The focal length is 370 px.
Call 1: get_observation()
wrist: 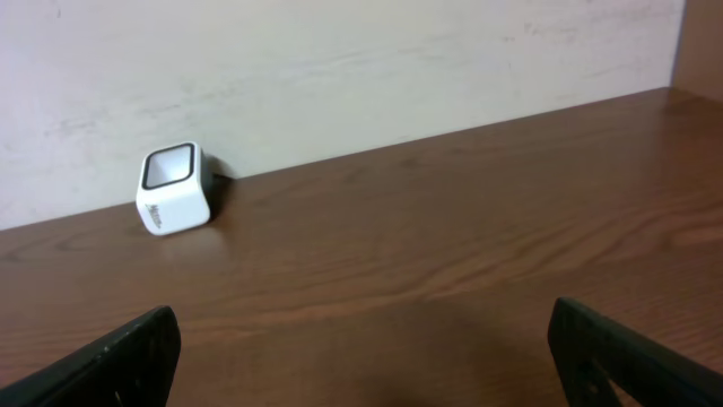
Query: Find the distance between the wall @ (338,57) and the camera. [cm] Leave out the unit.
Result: 51.8
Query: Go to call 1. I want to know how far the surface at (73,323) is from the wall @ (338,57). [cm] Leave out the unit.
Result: 44.8
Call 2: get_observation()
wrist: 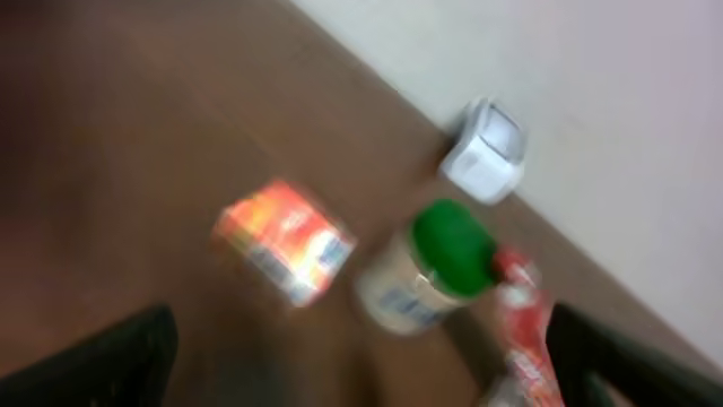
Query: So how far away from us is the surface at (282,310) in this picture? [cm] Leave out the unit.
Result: 23.2
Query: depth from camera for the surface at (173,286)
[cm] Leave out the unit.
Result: 20.2
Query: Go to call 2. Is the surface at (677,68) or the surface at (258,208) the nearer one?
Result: surface at (258,208)
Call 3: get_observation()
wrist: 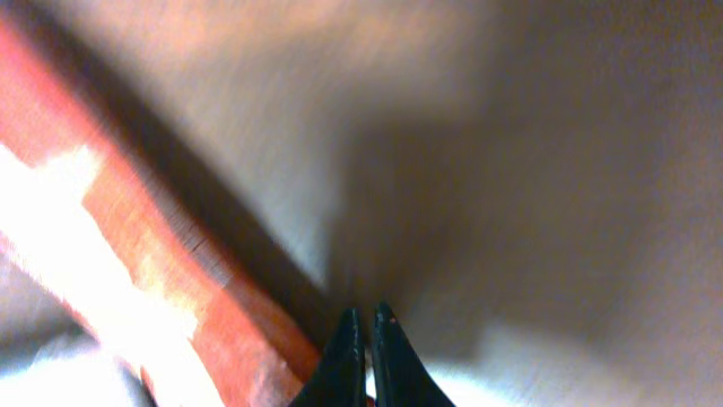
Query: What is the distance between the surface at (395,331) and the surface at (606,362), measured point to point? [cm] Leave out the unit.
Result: 5.3
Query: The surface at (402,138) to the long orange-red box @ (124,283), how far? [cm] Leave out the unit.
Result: 8.6
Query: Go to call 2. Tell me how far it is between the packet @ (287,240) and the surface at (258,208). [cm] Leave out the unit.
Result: 2.7
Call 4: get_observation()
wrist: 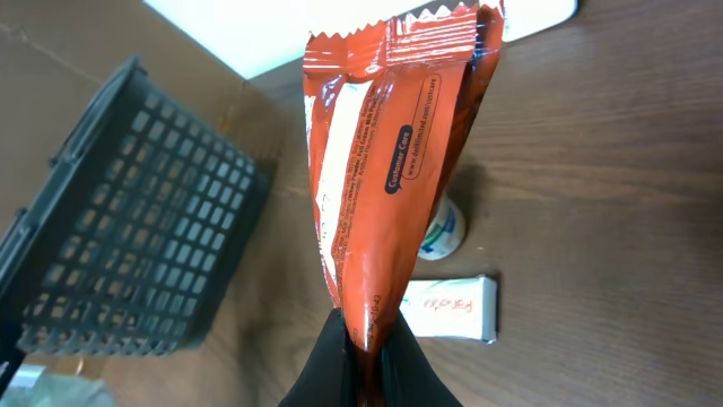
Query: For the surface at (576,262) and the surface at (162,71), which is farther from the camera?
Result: surface at (162,71)
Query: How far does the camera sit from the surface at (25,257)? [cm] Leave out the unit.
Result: 40.5
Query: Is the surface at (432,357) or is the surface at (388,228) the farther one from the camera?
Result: surface at (432,357)
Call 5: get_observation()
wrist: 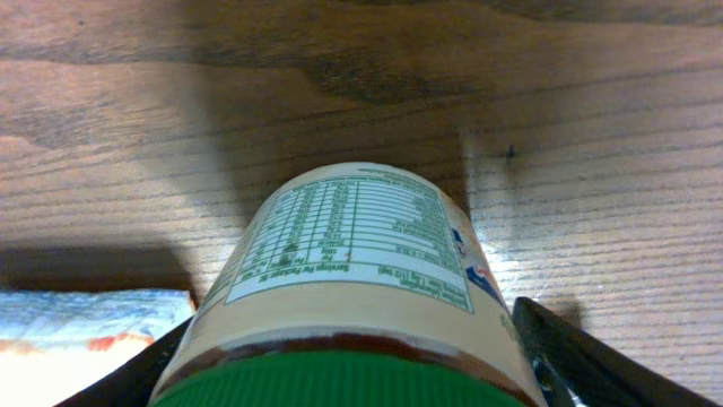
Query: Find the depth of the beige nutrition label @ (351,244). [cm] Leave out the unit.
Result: 6.5
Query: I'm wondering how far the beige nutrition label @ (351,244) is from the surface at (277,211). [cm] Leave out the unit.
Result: 2.7
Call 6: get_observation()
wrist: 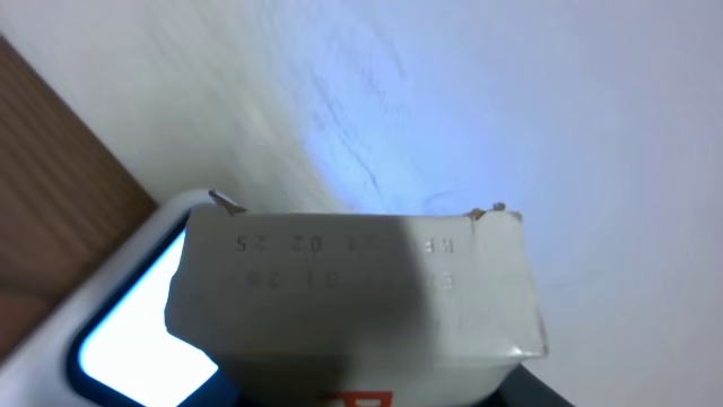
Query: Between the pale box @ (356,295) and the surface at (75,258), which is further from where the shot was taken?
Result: surface at (75,258)
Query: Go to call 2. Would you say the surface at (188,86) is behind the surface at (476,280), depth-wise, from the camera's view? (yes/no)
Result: Yes
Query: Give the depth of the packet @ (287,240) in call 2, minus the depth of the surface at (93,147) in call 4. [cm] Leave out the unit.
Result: -21.1
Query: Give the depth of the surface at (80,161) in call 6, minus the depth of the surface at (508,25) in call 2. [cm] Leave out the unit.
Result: -28.5
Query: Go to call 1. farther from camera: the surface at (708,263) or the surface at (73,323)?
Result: surface at (73,323)
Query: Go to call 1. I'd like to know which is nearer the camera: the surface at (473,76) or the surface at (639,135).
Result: surface at (639,135)
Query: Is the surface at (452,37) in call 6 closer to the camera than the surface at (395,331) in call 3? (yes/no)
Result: No
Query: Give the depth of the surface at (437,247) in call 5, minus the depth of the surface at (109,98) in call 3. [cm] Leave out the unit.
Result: -3.2
